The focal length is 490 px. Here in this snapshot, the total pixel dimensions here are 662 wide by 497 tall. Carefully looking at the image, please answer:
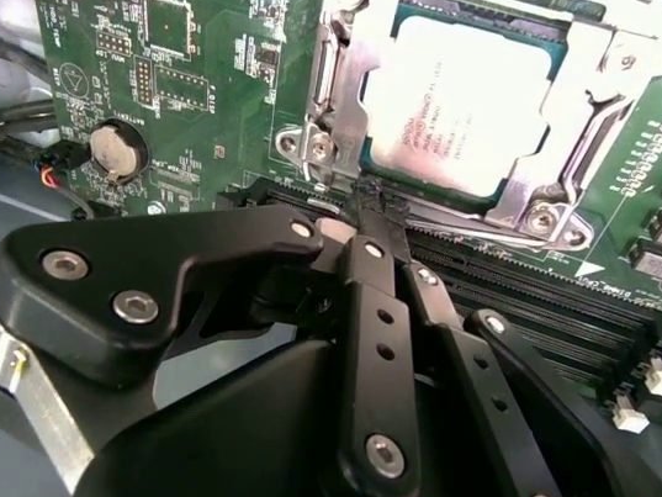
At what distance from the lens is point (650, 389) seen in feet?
0.48

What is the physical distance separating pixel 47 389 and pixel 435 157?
0.11m

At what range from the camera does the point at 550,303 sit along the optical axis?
0.16 meters

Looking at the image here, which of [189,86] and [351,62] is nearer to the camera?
[351,62]

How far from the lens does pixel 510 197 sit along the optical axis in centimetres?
13.9

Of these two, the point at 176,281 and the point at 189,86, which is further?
the point at 189,86

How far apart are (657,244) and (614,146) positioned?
0.106ft

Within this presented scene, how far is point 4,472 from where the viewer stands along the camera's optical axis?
130 millimetres

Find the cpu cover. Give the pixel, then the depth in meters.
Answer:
[338,73], 0.137 meters

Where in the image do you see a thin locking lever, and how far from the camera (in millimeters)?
(474, 231), 153 millimeters

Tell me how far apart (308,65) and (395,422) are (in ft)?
0.36

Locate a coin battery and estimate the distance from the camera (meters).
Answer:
(117, 148), 0.179 meters

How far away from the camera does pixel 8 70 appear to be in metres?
0.21

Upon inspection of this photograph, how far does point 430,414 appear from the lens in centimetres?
8.5

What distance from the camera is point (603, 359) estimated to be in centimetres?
16.4

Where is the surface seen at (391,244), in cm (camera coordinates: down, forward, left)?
(-0.1, 13.4, -1.7)

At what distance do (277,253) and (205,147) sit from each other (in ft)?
0.28

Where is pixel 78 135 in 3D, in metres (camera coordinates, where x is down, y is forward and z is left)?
(-0.044, 0.190, 0.099)

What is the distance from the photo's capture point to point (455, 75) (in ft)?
0.41

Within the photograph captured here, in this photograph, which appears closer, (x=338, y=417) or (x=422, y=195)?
(x=338, y=417)
